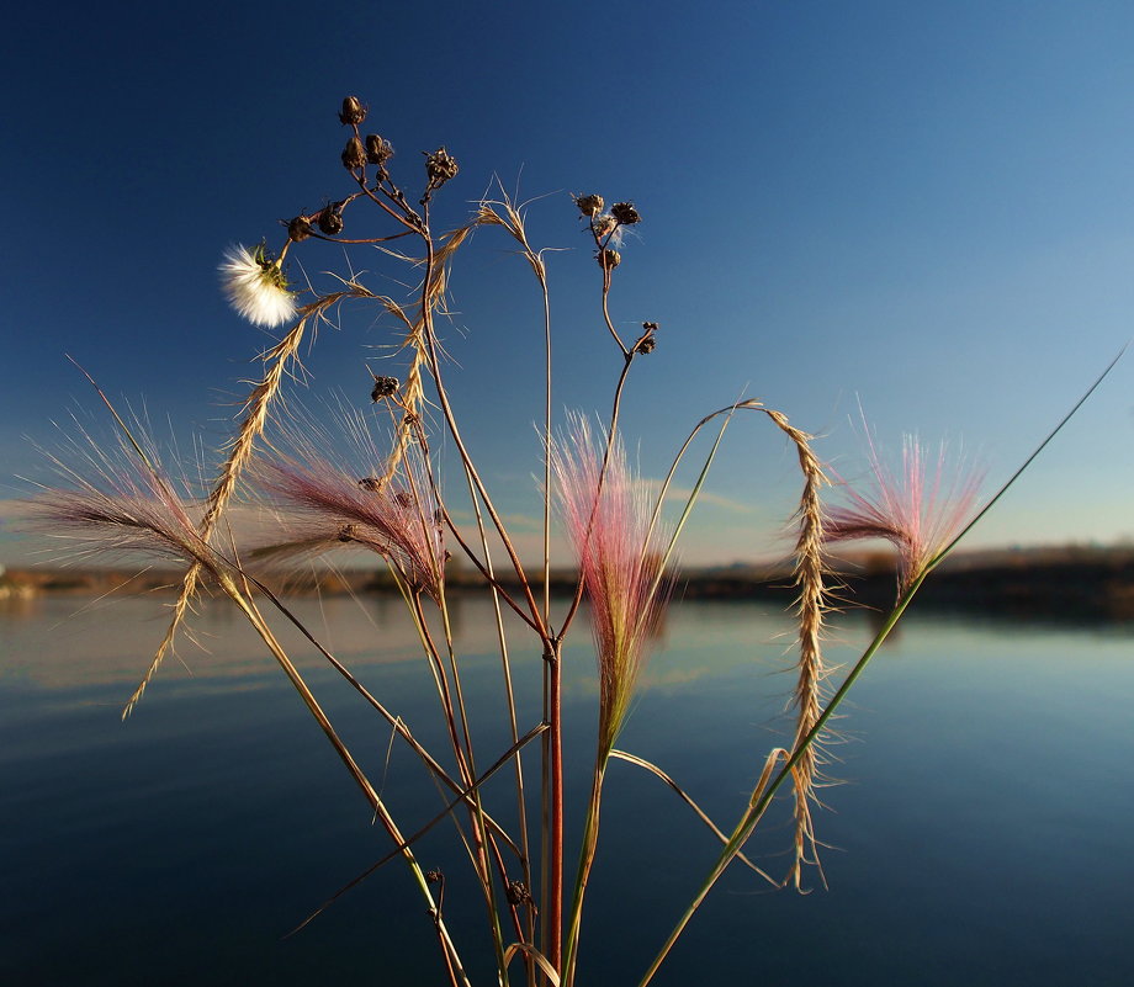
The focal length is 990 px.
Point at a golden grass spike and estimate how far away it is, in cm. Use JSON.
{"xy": [805, 646], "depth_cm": 30.3}
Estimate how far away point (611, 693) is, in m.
0.261
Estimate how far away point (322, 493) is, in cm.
27.4
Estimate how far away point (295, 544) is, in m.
0.282
